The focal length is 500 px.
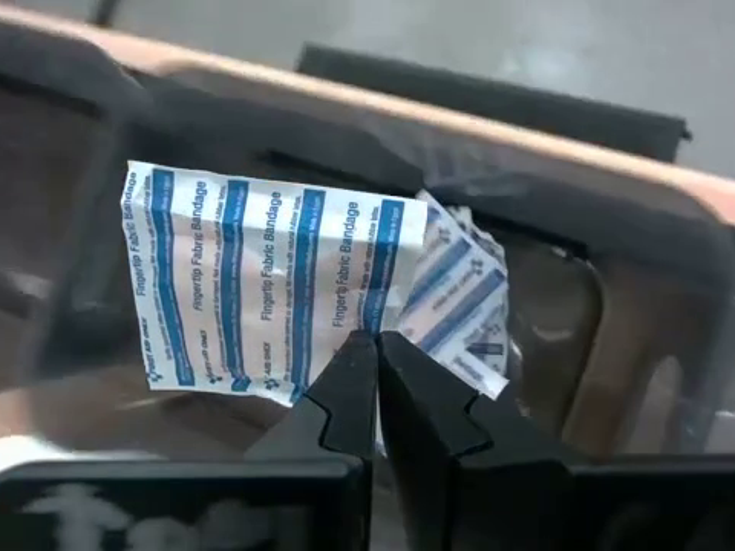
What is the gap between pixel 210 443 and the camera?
23.2 cm

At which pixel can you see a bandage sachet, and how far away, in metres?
[261, 283], 0.108 metres

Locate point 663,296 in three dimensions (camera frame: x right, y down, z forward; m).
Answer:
(0.116, 0.008, 0.201)

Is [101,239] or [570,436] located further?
[570,436]

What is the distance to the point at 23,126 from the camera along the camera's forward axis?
0.285 m

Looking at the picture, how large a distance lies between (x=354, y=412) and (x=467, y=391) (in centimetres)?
1.9

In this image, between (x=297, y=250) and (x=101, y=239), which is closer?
(x=297, y=250)

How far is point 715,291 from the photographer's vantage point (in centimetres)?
18.3

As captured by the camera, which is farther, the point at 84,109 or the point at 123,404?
the point at 84,109

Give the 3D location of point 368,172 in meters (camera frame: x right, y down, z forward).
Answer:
(0.000, -0.044, 0.213)

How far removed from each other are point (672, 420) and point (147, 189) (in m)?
0.191

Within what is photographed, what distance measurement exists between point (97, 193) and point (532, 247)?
17.7 cm

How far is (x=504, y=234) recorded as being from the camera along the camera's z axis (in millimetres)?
223

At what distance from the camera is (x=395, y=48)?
0.263 meters

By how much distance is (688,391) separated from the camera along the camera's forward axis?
0.184 m

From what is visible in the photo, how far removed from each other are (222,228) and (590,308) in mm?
170

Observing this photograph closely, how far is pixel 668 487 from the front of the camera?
0.116ft

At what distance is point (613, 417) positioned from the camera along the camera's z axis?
20.5 cm
